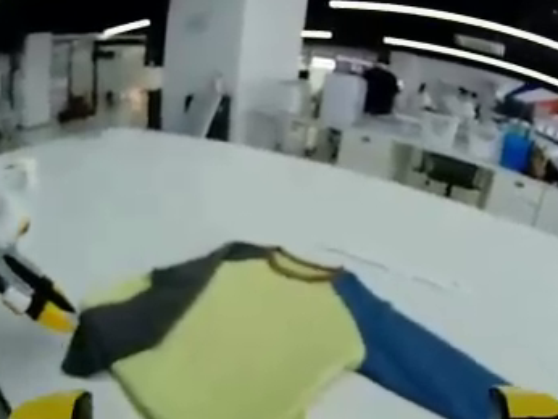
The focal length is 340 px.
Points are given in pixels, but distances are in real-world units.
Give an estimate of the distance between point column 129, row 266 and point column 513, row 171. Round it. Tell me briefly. Looks like 2.4 metres.
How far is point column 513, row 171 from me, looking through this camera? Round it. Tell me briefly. Looks like 2.0 metres.
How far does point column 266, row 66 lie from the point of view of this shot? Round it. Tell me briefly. Depth: 3.1 metres.
